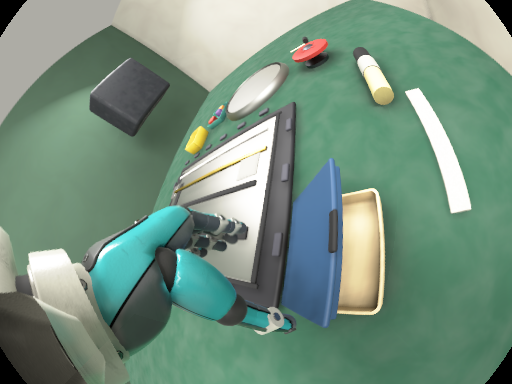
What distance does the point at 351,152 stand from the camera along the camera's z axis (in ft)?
0.59

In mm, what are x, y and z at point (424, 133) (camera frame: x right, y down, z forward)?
(173, -60, 120)

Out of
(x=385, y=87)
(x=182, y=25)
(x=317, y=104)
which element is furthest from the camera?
(x=182, y=25)

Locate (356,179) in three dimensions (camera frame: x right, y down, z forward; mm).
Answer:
(103, -13, 164)

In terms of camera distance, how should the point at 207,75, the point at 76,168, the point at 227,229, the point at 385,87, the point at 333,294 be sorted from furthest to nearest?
the point at 207,75, the point at 76,168, the point at 385,87, the point at 227,229, the point at 333,294

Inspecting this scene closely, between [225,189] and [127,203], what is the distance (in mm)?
1346

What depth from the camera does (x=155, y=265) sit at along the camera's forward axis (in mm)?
44

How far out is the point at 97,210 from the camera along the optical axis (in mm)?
1000

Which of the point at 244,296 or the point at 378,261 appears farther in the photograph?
the point at 244,296

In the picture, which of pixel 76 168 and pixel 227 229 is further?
pixel 76 168

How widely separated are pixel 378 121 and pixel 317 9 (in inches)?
72.45

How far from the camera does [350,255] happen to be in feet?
0.44

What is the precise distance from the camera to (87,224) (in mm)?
916

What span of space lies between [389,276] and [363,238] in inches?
1.64

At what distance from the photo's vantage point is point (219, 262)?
0.772 feet

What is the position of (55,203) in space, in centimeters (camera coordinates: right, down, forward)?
(-147.6, 8.5, 72.6)

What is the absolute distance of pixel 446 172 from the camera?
3.67 inches

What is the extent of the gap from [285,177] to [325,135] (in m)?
0.08

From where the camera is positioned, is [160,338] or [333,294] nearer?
[333,294]

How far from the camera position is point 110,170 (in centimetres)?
112.6

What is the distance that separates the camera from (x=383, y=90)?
150mm

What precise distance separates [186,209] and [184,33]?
2.28m

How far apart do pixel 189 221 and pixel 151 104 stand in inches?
52.42
